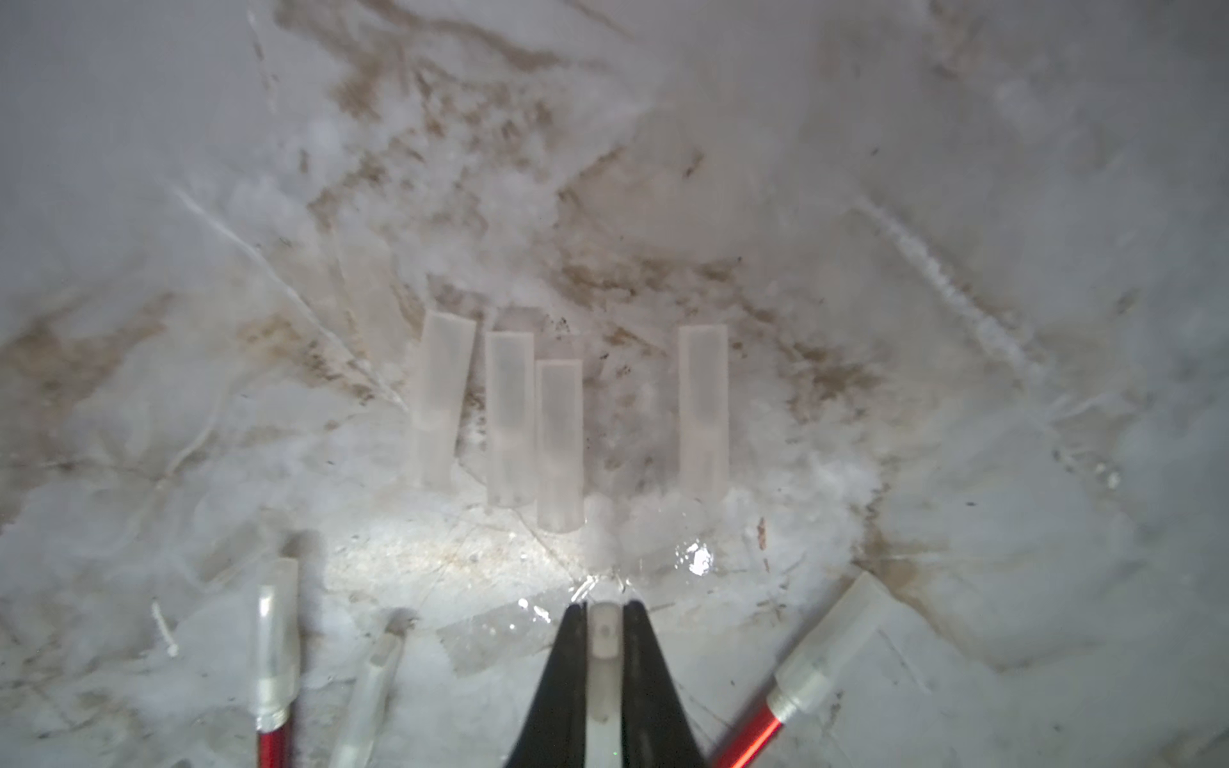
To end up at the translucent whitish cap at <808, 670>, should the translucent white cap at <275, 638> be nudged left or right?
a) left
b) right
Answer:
b)
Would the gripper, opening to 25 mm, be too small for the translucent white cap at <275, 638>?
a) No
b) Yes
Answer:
a)
